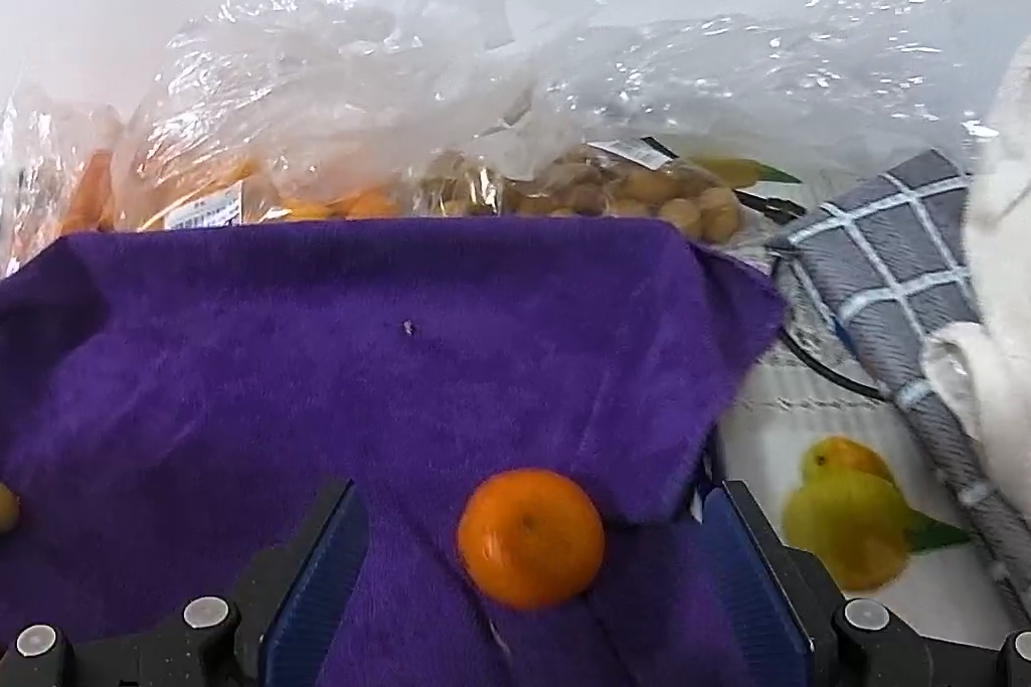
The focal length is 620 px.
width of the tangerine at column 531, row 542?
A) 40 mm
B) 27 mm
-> A)
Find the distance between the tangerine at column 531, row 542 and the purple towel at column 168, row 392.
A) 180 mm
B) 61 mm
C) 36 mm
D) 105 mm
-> A)
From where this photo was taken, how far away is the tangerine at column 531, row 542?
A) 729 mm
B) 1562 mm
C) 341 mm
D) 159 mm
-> D)
